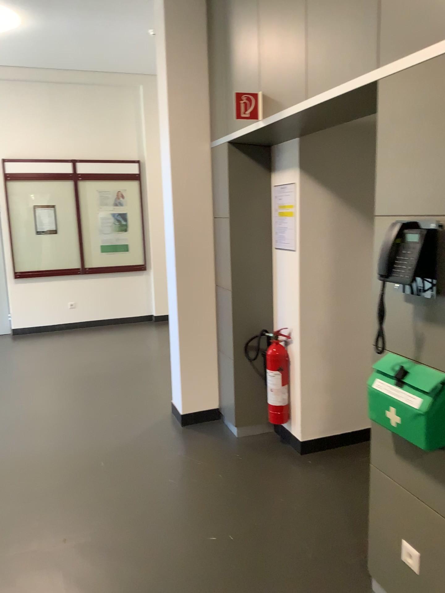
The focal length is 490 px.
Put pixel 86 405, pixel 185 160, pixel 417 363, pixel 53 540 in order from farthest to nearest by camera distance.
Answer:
1. pixel 86 405
2. pixel 185 160
3. pixel 53 540
4. pixel 417 363

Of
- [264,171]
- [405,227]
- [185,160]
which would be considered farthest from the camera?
[185,160]

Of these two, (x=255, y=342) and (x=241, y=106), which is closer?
(x=241, y=106)

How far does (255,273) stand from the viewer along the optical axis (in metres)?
3.44

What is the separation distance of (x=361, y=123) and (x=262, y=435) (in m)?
2.22

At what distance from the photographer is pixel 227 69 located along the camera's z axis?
3201mm

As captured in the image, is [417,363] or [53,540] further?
[53,540]

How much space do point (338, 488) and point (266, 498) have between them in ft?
1.42

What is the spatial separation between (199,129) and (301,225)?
3.61 feet

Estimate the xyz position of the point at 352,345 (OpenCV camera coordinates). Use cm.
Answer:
(88, 37, 333)

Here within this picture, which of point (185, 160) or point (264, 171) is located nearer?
point (264, 171)

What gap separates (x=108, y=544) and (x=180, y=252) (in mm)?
2027

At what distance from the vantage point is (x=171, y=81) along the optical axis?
347 centimetres

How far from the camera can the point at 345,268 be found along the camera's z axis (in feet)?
10.6

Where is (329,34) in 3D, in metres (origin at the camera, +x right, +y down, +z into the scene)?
(0.46, -1.08, 2.09)

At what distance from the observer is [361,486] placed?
9.48 ft

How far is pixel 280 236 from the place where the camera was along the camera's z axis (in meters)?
3.38

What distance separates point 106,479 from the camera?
303 cm

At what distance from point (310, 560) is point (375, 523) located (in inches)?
17.9

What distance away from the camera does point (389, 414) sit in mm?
1697

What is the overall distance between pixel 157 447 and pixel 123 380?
150 cm

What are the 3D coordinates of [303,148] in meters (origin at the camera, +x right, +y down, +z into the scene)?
(0.50, -0.86, 2.99)

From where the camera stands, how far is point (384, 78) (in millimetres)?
1779
